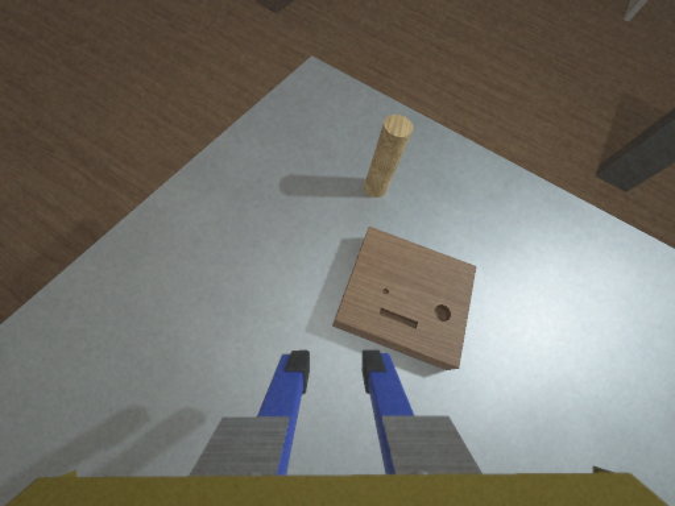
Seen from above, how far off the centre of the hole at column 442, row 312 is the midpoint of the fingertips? 11 centimeters
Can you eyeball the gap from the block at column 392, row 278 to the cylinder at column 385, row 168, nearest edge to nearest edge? 5 centimeters
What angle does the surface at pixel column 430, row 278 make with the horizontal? 0°
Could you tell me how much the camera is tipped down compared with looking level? 65°
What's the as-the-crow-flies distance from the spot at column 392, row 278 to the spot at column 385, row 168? 10 centimeters
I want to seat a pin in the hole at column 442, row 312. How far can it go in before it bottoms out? 1 centimeter
